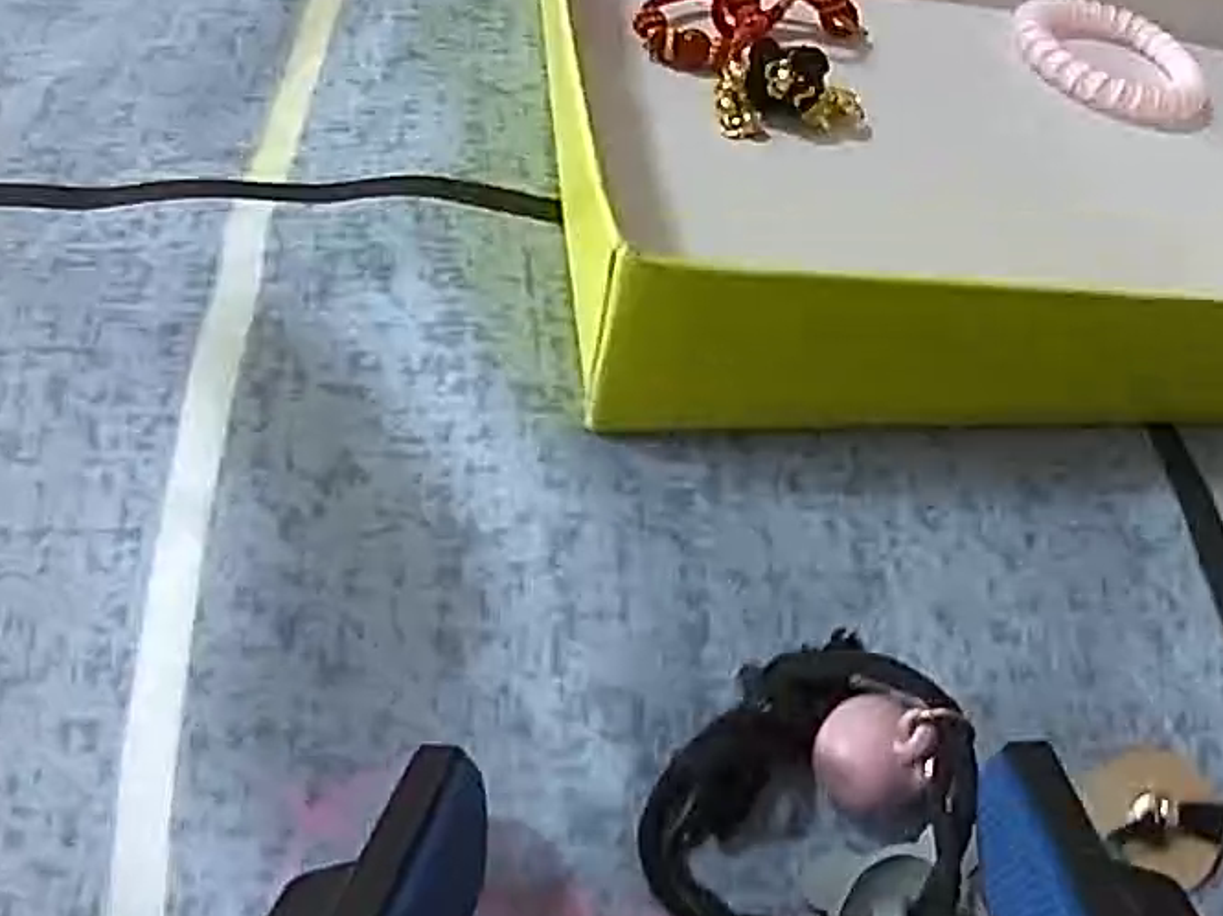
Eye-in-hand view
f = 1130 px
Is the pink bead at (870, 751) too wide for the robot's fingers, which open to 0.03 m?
no

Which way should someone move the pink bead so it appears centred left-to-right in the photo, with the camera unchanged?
left

